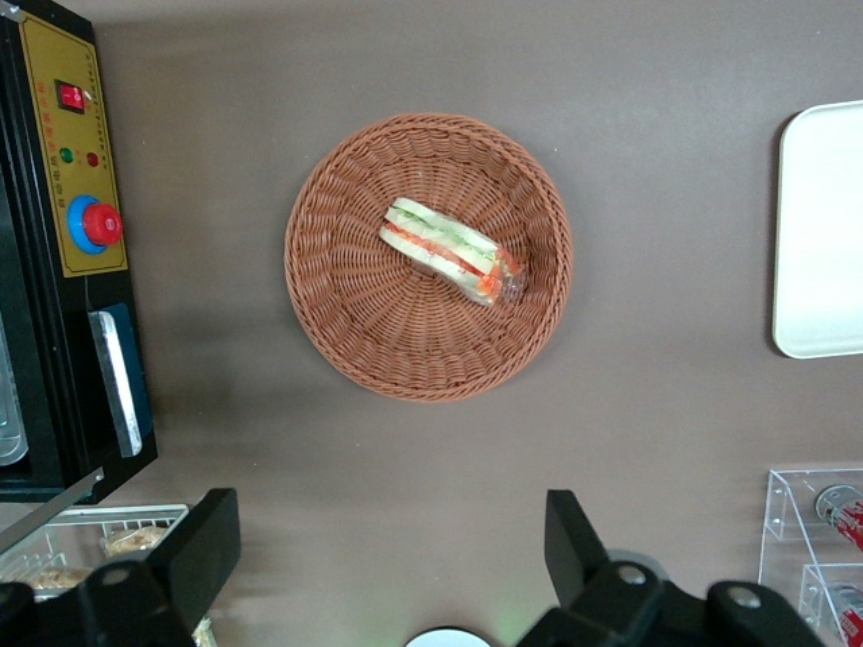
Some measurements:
bigger irl: the plastic-wrapped triangular white-bread sandwich or the basket at pixel 387,322?
The basket.
Given the location of the basket at pixel 387,322, what camera-frame translation (left/right, up/down, forward/back) would bring the plastic-wrapped triangular white-bread sandwich at pixel 429,236 to it?
Left by 0.048 meters, down by 0.081 meters, forward by 0.092 meters.
